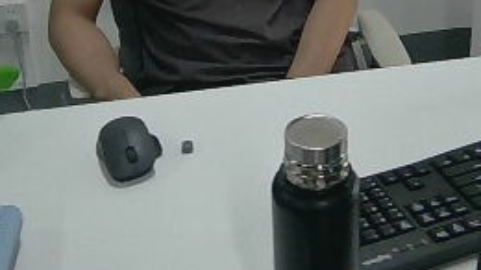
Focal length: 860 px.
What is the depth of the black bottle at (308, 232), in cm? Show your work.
True span ≈ 6.3 cm
Endpoints: (274, 232), (356, 232)
Span in the image = 356 − 274 = 82 px
Distance from the camera = focal length × true span ÷ span in the image = 860 × 6.3 ÷ 82 = 66.1 cm
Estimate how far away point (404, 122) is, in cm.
104.8
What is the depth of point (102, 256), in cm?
86.4
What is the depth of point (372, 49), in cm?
150.0
